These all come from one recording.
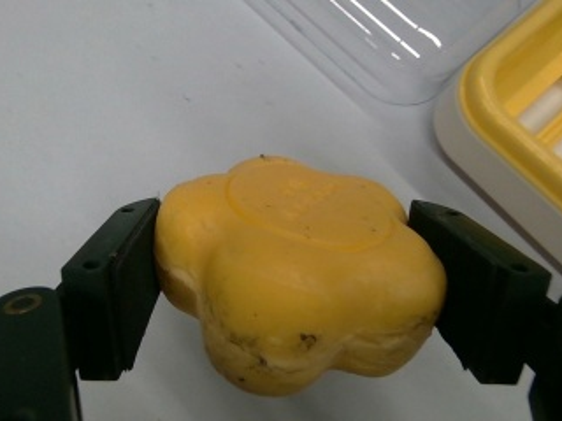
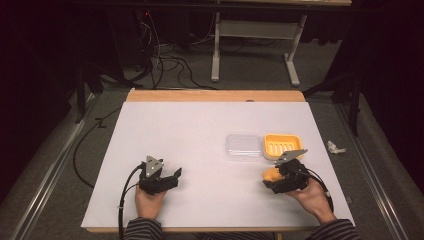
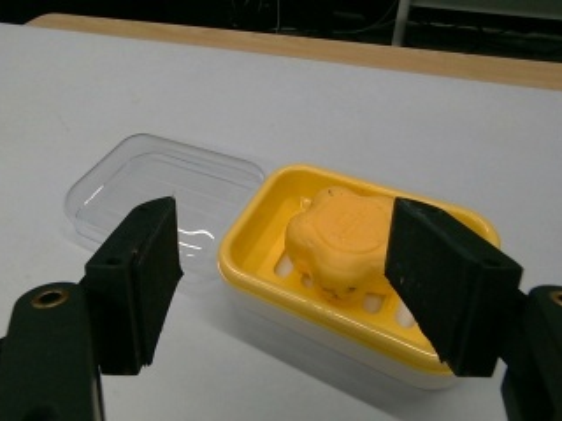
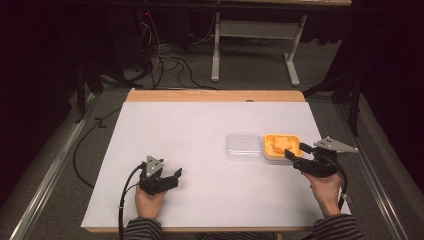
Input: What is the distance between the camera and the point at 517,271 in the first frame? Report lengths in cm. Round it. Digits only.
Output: 7
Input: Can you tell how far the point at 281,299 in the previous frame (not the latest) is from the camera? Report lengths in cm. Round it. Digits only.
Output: 18
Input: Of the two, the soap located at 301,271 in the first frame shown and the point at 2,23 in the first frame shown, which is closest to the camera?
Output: soap located at 301,271 in the first frame shown
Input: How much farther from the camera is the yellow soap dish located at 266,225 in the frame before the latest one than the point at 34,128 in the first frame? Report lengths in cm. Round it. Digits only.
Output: 8
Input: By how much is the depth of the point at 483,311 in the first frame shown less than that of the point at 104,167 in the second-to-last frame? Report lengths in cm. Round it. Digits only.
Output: 23
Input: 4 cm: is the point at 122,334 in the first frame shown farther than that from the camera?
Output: yes
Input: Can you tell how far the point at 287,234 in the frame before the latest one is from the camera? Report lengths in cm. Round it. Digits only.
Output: 20
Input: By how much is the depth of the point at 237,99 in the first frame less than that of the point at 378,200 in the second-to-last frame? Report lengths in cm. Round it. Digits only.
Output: 5
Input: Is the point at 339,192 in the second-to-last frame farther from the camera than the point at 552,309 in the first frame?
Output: yes
